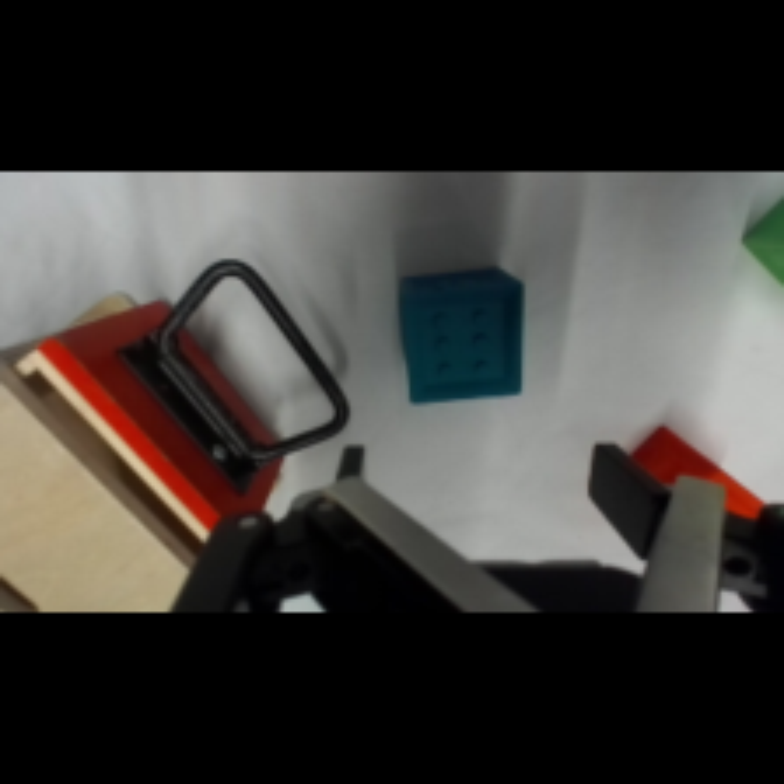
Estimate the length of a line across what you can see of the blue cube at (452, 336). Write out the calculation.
Real span ~ 5.4 cm
Opposite edges: (404, 336), (519, 336)
Span in pixels = 519 - 404 = 115 px
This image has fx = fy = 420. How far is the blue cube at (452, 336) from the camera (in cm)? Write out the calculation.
Distance from the camera = focal length * real span / span in pixels = 420 * 5.4 / 115 = 19.7 cm
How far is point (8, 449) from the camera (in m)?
0.160
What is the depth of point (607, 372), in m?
0.255
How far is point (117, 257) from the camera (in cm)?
23.4
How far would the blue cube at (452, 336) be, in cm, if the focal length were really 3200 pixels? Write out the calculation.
Distance from the camera = focal length * real span / span in pixels = 3200 * 5.4 / 115 = 150.3 cm
